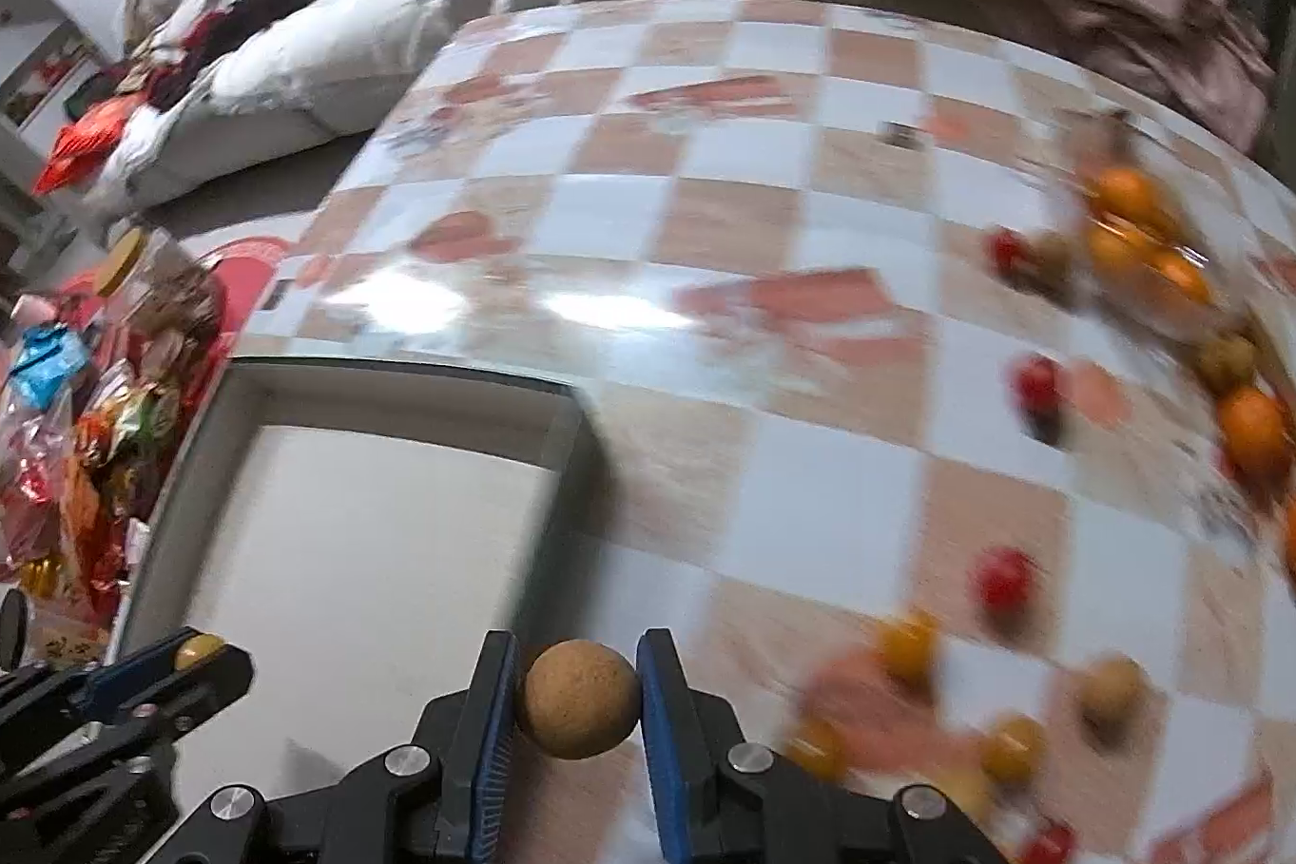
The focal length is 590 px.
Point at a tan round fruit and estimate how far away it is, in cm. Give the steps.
Pixel: (580, 692)
Endpoints: (537, 745), (621, 656)
Apparent size = √((621 - 537)² + (745 - 656)²) = 122 px
Actual size ≈ 2.4 cm
Depth = focal length · actual size / apparent size = 590 · 2.4 / 122 = 11.6 cm
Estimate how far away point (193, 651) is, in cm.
16.5
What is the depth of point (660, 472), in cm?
21.4
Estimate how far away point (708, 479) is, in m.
0.208
